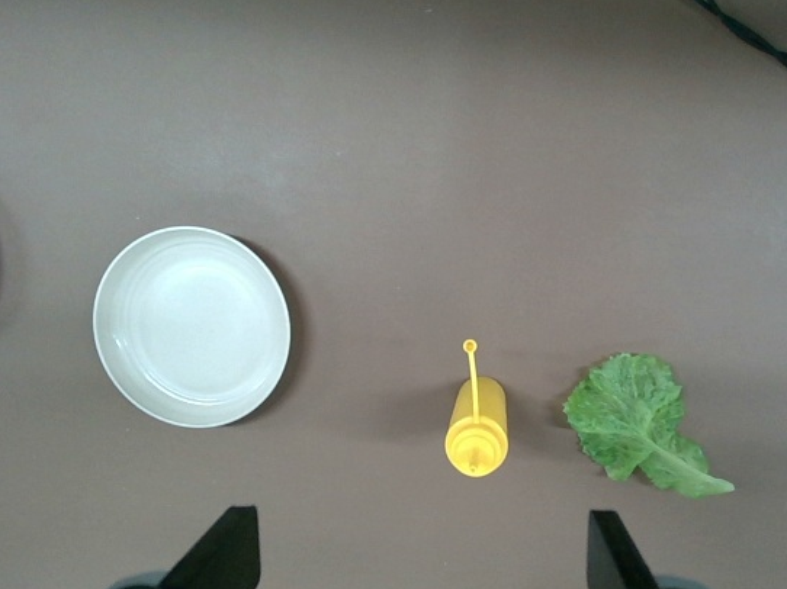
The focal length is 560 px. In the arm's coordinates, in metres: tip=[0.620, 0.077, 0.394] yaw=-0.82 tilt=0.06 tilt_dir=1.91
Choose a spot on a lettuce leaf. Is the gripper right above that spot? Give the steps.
Lettuce leaf: pixel (625, 411)
Where the gripper would land: (469, 364)
Error right in the image ≈ 0.144 m
Error up in the image ≈ -0.064 m
Image right, in the arm's axes = (cos(yaw), sin(yaw)) = (cos(-0.82), sin(-0.82)) = (0.682, -0.731)
Image up, in the arm's axes = (-sin(yaw), cos(yaw)) = (0.731, 0.682)
Move = error right × image right + error up × image up = 0.144 × (0.682, -0.731) + (-0.064) × (0.731, 0.682) = (0.051, -0.149) m
Goal = tip + move = (0.620, 0.077) + (0.051, -0.149) = (0.671, -0.072) m
Length of the move = √(0.051² + (-0.149)²) = 0.157 m
Lined up (within 0.02 m)? 0.157 ≥ 0.02, so no
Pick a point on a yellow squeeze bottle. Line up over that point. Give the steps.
Yellow squeeze bottle: pixel (476, 438)
Where the gripper would land: (469, 364)
Error right in the image ≈ 0.007 m
Error up in the image ≈ -0.050 m
Image right, in the arm's axes = (cos(yaw), sin(yaw)) = (cos(-0.82), sin(-0.82)) = (0.682, -0.731)
Image up, in the arm's axes = (-sin(yaw), cos(yaw)) = (0.731, 0.682)
Move = error right × image right + error up × image up = 0.007 × (0.682, -0.731) + (-0.050) × (0.731, 0.682) = (-0.032, -0.039) m
Goal = tip + move = (0.620, 0.077) + (-0.032, -0.039) = (0.588, 0.038) m
Length of the move = √((-0.032)² + (-0.039)²) = 0.050 m
Lined up before moving (within 0.02 m)? 0.050 ≥ 0.02, so no
